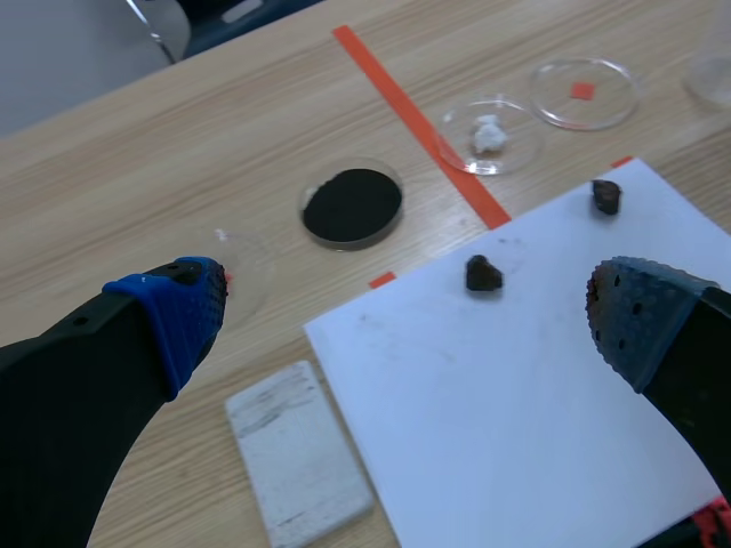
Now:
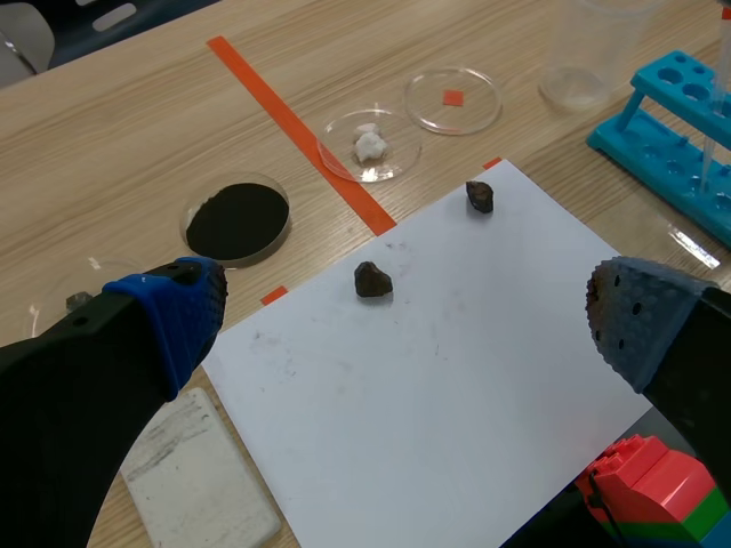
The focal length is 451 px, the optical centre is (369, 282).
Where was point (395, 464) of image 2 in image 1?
[493, 462]
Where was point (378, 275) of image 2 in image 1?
[489, 270]
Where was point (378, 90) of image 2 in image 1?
[501, 81]
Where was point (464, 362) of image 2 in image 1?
[574, 368]
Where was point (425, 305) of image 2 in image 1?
[536, 305]
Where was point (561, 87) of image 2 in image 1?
[713, 80]
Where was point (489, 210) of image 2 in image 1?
[615, 211]
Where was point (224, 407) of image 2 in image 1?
[328, 381]
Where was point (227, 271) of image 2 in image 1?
[339, 252]
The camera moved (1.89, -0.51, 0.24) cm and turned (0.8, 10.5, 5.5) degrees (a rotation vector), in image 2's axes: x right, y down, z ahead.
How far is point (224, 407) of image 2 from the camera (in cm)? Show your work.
Match in image 1: (328, 381)
Lens distortion: small
With the camera's turn undone = (328, 381) rotated by (-0.8, -10.5, -5.5) degrees = (253, 399)
Disparity in x = 253 - 224 = 29 px
Pixels from centre = 253 - 369 = -116 px
Depth = (focal length * move right - pixels from centre * move ahead) / disparity = (451 * 1.89 - (-116) * 0.24) / 29 = (852.39 - (-27.84)) / 29 = 880.23 / 29 = 30.4 cm
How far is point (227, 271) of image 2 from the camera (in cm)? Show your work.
Match in image 1: (339, 252)
Lens distortion: small
With the camera's turn undone = (339, 252) rotated by (-0.8, -10.5, -5.5) degrees = (252, 265)
Disparity in x = 252 - 227 = 25 px
Pixels from centre = 252 - 369 = -117 px
Depth = (focal length * move right - pixels from centre * move ahead) / disparity = (451 * 1.89 - (-117) * 0.24) / 25 = (852.39 - (-28.08)) / 25 = 880.47 / 25 = 35.2 cm
